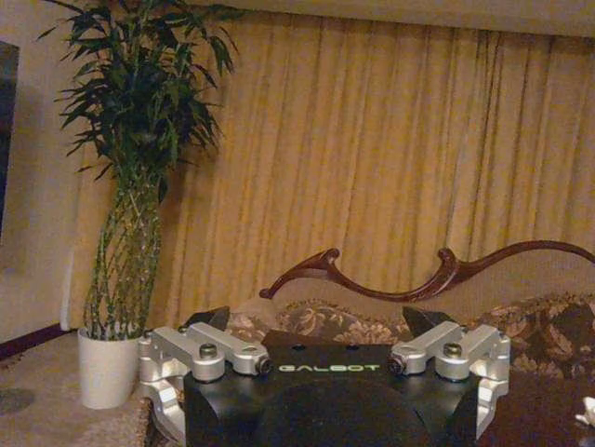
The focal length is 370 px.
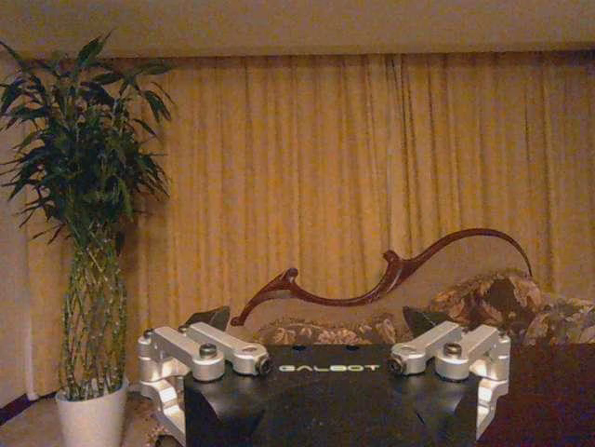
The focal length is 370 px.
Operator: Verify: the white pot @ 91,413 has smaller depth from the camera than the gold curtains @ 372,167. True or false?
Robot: true
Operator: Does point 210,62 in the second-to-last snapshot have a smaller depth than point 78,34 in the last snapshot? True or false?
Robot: false
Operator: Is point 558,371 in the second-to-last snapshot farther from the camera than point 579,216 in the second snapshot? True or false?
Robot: false
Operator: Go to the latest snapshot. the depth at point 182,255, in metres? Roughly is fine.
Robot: 2.5 meters
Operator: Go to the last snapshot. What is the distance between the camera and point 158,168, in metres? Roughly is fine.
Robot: 2.1 meters
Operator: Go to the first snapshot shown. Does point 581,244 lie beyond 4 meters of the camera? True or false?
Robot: false
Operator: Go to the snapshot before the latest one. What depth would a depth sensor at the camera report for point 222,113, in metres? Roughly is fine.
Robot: 2.4 meters
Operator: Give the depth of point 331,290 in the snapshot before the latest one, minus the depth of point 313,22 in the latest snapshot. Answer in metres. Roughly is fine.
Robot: -0.3 meters
